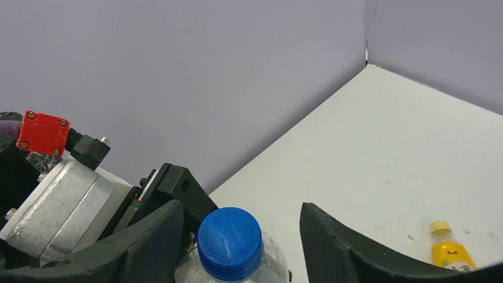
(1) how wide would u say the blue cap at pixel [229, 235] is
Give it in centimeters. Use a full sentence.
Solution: Edge to edge, the blue cap at pixel [229, 235] spans 2.9 cm.
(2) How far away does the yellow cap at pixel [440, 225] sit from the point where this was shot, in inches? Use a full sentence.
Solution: From where the picture was taken, the yellow cap at pixel [440, 225] is about 20.9 in away.
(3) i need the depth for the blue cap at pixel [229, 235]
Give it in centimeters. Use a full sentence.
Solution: The depth of the blue cap at pixel [229, 235] is 13.8 cm.
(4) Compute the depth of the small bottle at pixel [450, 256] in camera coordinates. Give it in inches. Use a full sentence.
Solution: The small bottle at pixel [450, 256] is at a depth of 18.9 in.
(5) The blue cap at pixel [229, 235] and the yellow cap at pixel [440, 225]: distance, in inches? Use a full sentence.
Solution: Taking depth into account, the blue cap at pixel [229, 235] and the yellow cap at pixel [440, 225] are 20.8 in apart.
